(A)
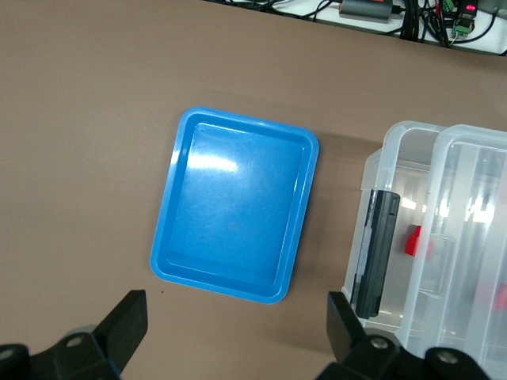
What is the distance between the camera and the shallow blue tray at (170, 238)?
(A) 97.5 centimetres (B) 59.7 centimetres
B
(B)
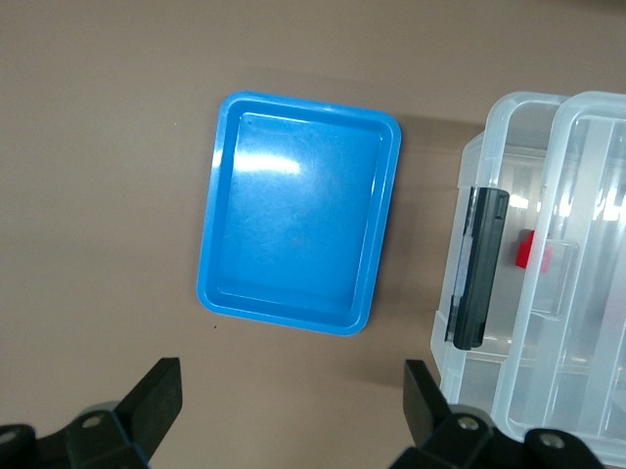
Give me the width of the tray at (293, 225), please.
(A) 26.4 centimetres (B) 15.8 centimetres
A
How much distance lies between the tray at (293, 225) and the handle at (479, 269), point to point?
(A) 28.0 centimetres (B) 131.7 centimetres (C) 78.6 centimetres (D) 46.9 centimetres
A
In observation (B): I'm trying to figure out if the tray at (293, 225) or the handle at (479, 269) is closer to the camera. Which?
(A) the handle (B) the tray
A
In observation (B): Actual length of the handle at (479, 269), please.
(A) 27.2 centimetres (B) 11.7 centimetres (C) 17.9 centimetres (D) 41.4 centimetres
C
